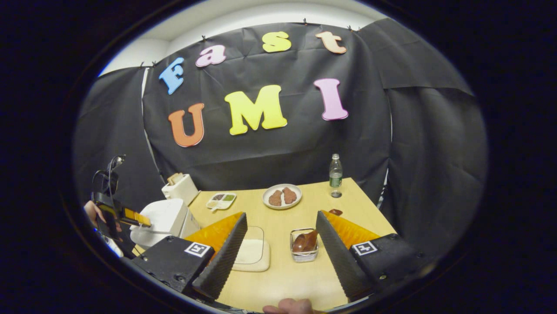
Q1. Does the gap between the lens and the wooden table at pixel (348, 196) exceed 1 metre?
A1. nope

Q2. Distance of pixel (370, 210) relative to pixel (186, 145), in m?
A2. Around 1.127 metres.

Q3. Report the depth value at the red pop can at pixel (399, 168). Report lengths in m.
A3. I can't find the red pop can in this picture.

